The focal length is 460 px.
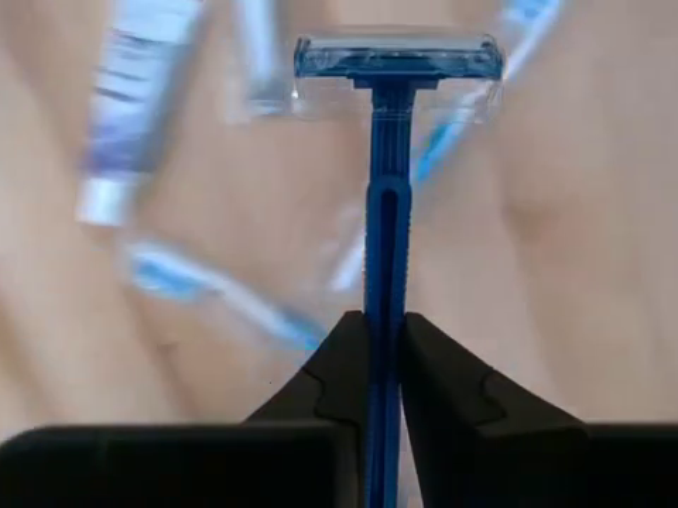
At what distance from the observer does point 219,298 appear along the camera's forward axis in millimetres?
222

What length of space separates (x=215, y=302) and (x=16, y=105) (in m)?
0.129

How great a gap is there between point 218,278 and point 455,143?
0.125 m

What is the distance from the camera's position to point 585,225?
0.195 m

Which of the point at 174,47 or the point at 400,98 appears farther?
the point at 174,47

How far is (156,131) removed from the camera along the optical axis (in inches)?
8.06

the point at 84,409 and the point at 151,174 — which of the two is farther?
the point at 84,409

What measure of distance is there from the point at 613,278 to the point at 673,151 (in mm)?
57

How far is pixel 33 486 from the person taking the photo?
0.036m

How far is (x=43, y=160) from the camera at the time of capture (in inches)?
8.52

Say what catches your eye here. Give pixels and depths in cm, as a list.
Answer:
- dark blue plastic razor (384, 212): 9.2 cm

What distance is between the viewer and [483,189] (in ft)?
0.644

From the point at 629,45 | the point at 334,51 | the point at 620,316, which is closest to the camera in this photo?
the point at 334,51

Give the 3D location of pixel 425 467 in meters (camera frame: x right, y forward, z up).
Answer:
(0.015, 0.080, -0.038)

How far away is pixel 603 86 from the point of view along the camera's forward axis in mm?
182

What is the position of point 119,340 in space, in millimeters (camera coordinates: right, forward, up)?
(-112, 234, -44)

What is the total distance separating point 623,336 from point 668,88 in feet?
0.348

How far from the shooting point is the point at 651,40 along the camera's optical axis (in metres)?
0.176
